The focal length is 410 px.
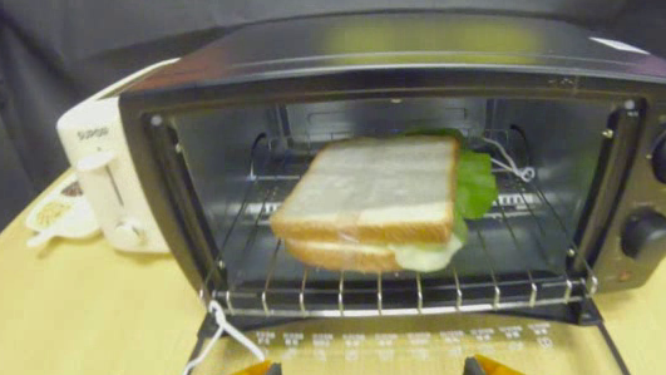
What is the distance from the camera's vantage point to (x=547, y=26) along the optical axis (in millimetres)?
280

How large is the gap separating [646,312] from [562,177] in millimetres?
139

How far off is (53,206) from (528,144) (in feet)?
1.79

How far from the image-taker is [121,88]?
363 millimetres

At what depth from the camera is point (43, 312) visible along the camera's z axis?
290 mm

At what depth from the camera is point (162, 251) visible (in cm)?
34.2

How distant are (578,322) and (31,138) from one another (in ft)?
3.17

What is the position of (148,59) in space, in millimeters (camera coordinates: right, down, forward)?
(-312, -248, 611)

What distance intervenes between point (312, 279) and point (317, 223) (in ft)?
0.22

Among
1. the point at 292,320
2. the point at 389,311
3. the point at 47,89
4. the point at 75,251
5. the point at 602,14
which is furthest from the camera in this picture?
the point at 47,89

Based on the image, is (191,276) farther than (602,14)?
No

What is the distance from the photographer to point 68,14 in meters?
0.57

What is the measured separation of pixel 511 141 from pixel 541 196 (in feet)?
0.28

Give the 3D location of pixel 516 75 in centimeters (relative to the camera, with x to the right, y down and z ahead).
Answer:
(7.9, -5.8, 16.2)

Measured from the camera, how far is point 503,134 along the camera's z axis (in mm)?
364

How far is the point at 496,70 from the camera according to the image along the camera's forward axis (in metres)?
0.16

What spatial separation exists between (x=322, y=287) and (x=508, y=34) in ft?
0.75

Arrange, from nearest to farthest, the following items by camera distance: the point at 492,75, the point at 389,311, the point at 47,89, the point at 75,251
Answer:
the point at 492,75
the point at 389,311
the point at 75,251
the point at 47,89

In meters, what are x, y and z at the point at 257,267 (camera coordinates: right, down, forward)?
(-0.053, 0.063, 0.278)

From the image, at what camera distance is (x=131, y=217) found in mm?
326

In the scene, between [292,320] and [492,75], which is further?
[292,320]

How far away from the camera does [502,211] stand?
0.999 feet
